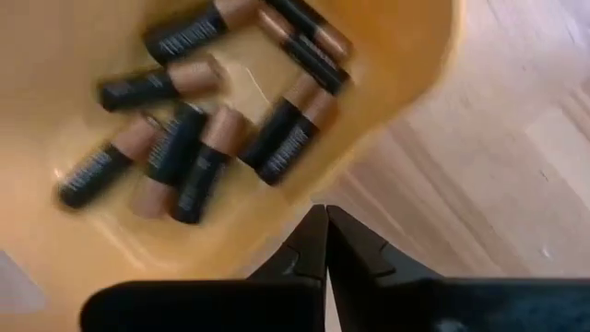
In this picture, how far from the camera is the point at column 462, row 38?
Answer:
5.1 inches
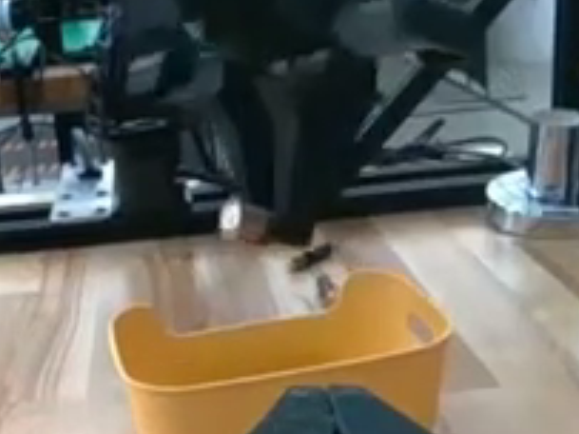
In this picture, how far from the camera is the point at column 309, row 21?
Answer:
15.8 inches
